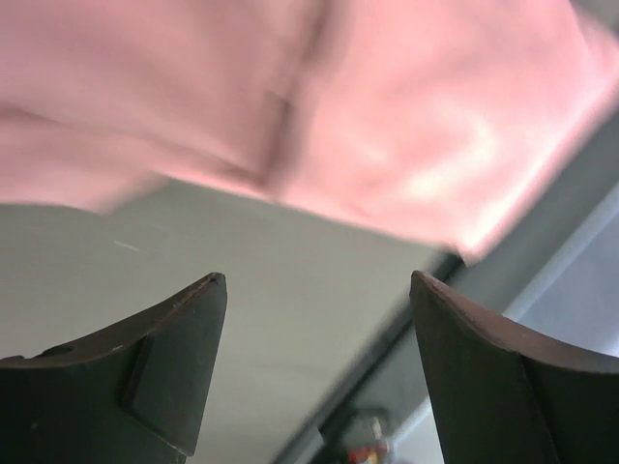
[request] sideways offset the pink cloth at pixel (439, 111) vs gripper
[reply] 6.7 centimetres right.
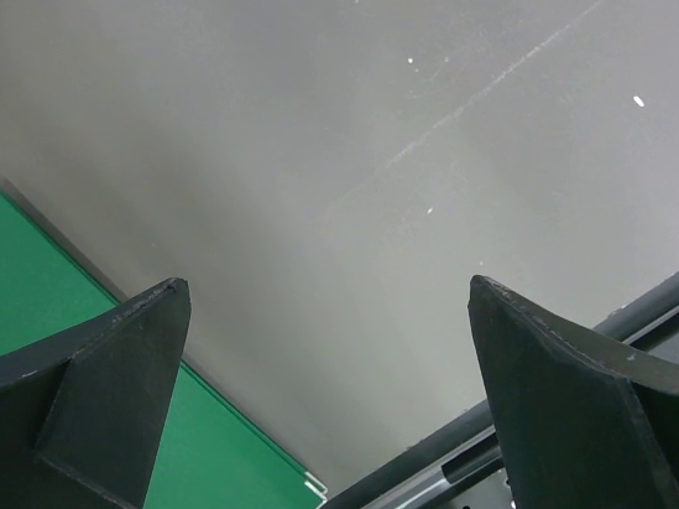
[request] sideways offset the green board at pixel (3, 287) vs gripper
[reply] 20.1 centimetres left.
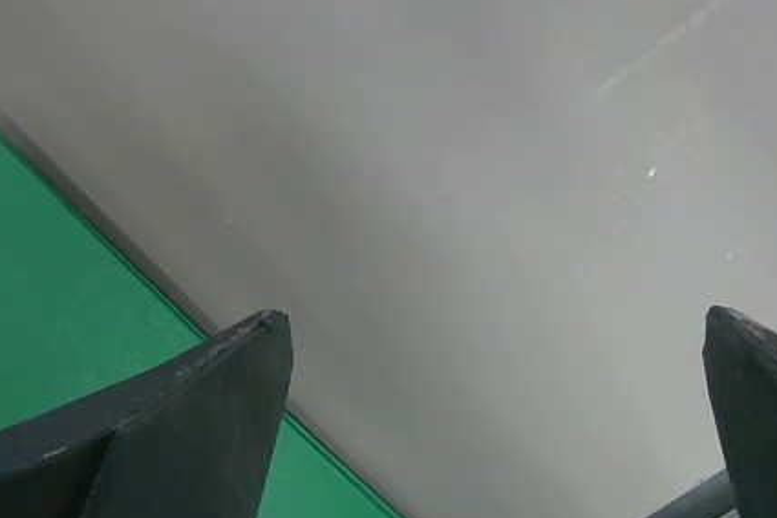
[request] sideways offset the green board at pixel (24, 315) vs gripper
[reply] 19.5 centimetres left.
